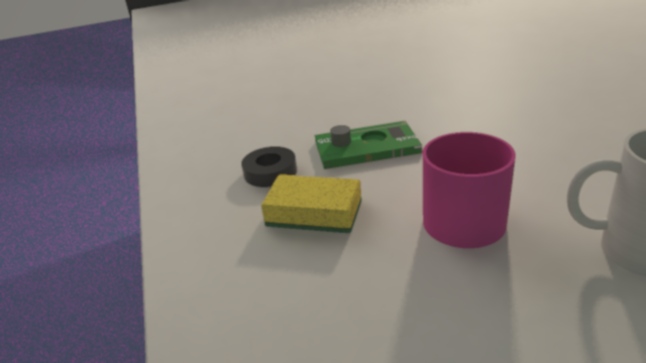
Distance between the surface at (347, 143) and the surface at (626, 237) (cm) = 33.2 centimeters
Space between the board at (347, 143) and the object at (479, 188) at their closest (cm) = 8.2 centimeters
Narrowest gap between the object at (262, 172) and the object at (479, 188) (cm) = 17.2 centimeters
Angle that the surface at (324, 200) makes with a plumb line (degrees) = 90°
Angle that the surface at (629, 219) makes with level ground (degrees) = 90°
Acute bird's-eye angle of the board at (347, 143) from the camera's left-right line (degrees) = 9°
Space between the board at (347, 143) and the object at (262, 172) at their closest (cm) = 3.2 centimeters
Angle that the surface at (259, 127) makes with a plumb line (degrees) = 90°
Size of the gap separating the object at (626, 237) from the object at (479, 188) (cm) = 4.7 centimeters
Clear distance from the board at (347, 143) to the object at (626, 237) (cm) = 21.3 centimeters
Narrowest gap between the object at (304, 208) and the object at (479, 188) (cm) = 6.9 centimeters
